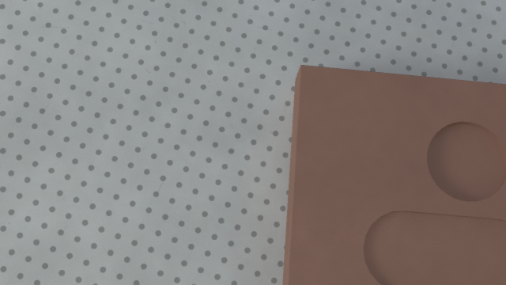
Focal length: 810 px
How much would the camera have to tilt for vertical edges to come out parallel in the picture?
About 74 deg.
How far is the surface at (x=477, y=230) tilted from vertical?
About 90 deg.
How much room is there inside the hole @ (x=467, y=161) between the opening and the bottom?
About 0.6 centimeters.
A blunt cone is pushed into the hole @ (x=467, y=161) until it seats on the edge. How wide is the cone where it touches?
About 5.3 centimeters.
